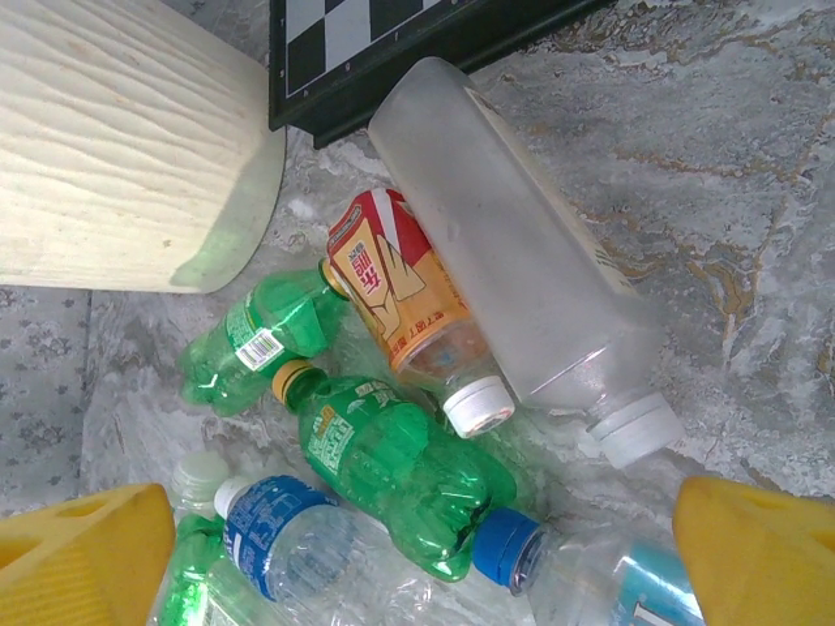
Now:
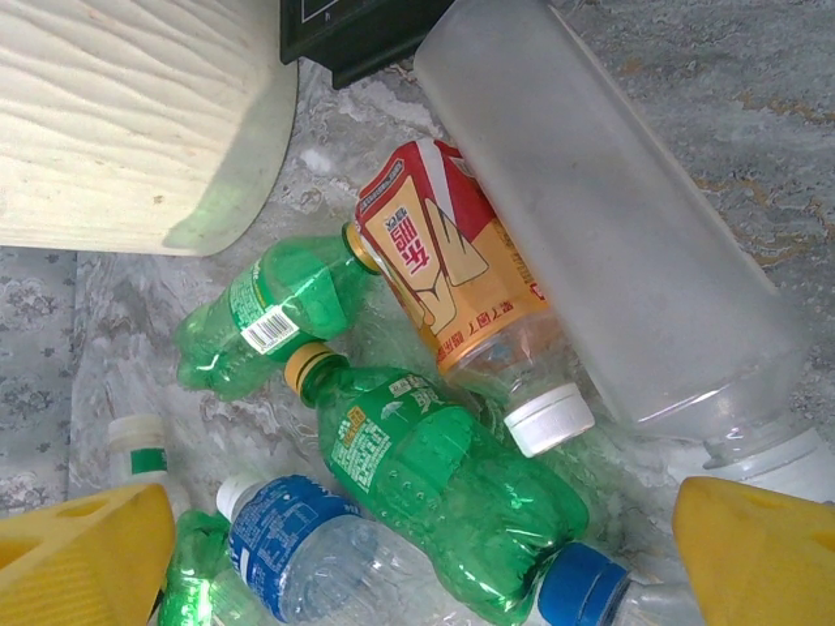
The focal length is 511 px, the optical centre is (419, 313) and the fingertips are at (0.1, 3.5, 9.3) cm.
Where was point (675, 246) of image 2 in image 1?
[549, 260]
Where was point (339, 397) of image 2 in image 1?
[314, 398]
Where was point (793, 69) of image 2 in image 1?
[648, 130]
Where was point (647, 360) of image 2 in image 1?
[534, 346]
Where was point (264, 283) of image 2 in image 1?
[254, 310]
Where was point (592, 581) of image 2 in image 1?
[511, 532]
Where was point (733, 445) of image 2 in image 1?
[603, 409]
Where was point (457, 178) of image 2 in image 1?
[402, 217]
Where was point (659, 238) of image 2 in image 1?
[538, 254]
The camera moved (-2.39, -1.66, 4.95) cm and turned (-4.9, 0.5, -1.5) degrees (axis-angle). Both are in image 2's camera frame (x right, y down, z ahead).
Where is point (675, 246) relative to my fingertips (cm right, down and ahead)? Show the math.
Match in image 1: (549, 260)
Lens distortion: small
Corrected for the turn = (549, 260) rotated by (4.9, -0.5, 1.5) degrees = (548, 219)
Parallax in x = 548 - 675 = -127 px
Pixels from centre = 548 - 419 = 129 px
Depth = (focal length * move right - pixels from centre * move ahead) / parallax = (511 * (-2.39) - 129 * 4.95) / (-127) = (-1221.29 - 638.55) / (-127) = -1859.84 / (-127) = 14.6 cm
Right of the camera = (x - centre x) * depth / focal length = (675 - 419) * 14.6 / 511 = 7.3 cm
Down from the camera = (y - centre y) * depth / focal length = (246 - 313) * 14.6 / 511 = -1.9 cm
Offset = (right, down, depth) - fingertips = (7.3, -1.9, 14.6) - (0.1, 3.5, 9.3) = (7.2, -5.4, 5.3) cm
Between the fingers? no
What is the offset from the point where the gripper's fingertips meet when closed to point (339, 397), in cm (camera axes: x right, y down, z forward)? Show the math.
Match in image 1: (314, 398)
Lens distortion: small
Corrected for the turn = (314, 398) rotated by (4.9, -0.5, 1.5) degrees = (309, 351)
Parallax in y = 351 - 397 = -46 px
Pixels from centre = 351 - 313 = 38 px
Depth = (focal length * move down - pixels from centre * move ahead) / parallax = (511 * (-1.66) - 38 * 4.95) / (-46) = (-848.26 - 188.1) / (-46) = -1036.36 / (-46) = 22.5 cm
Right of the camera = (x - centre x) * depth / focal length = (339 - 419) * 22.5 / 511 = -3.5 cm
Down from the camera = (y - centre y) * depth / focal length = (397 - 313) * 22.5 / 511 = 3.7 cm
Offset = (right, down, depth) - fingertips = (-3.5, 3.7, 22.5) - (0.1, 3.5, 9.3) = (-3.6, 0.2, 13.2) cm
Between the fingers? no
